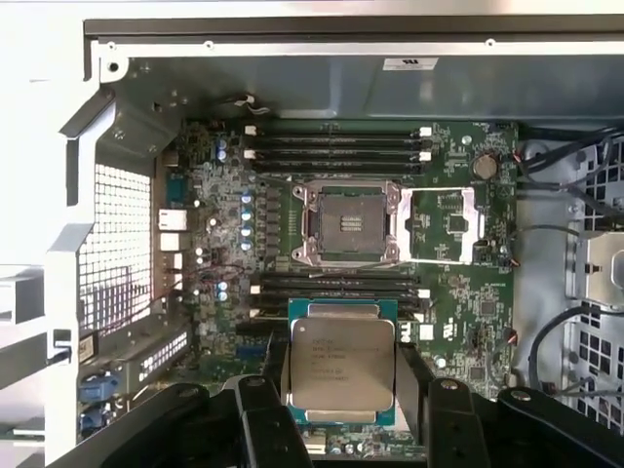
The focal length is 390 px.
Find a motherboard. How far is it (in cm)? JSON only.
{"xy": [395, 210], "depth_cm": 33.2}
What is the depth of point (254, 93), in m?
0.281
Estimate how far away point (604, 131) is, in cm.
33.1
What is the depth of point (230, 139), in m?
0.342
